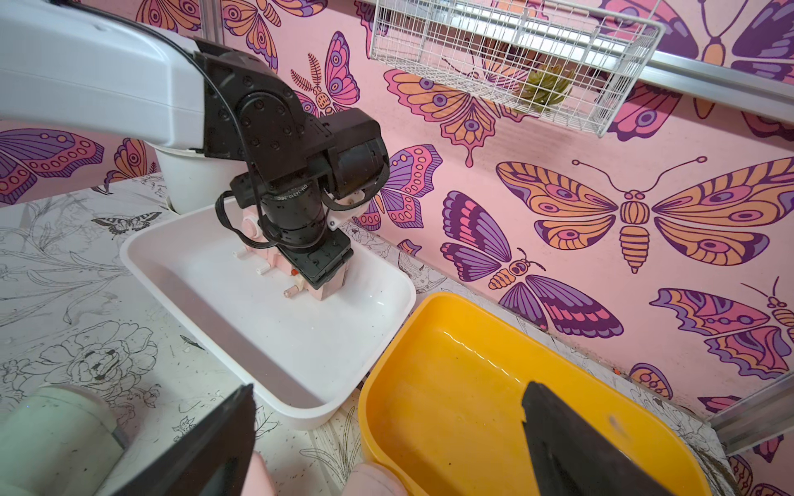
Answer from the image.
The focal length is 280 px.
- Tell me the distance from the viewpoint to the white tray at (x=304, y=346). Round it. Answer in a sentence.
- The range from the camera to the white tray at (x=304, y=346) is 39 cm.
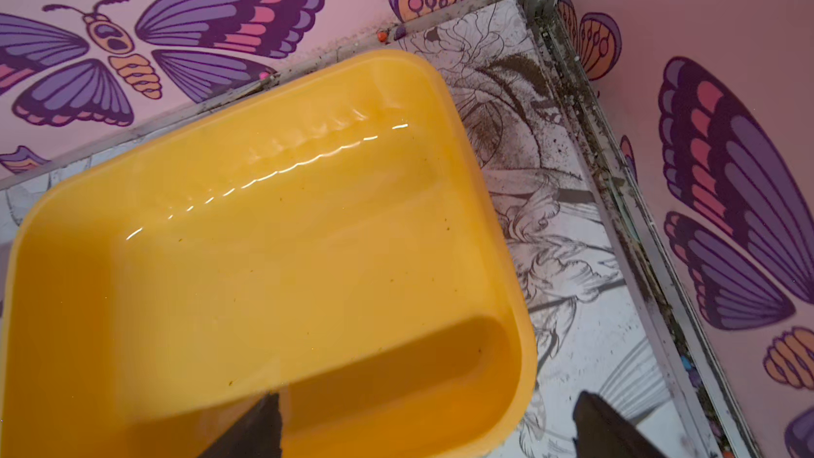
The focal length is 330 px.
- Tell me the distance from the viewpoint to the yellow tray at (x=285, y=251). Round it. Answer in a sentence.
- The range from the camera to the yellow tray at (x=285, y=251) is 29 cm.
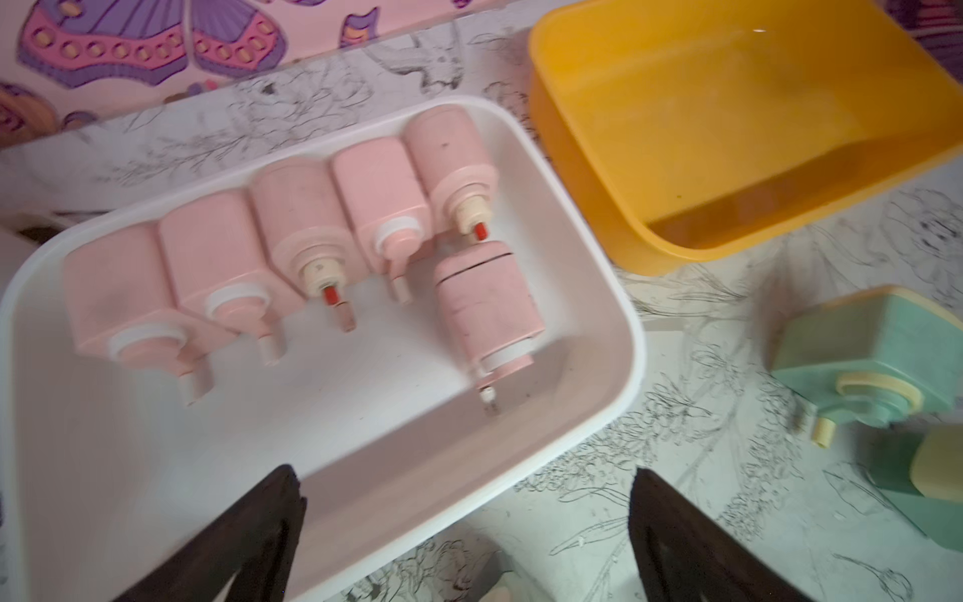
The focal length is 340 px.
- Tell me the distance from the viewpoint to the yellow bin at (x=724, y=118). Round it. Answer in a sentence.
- The range from the camera to the yellow bin at (x=724, y=118) is 35 cm.
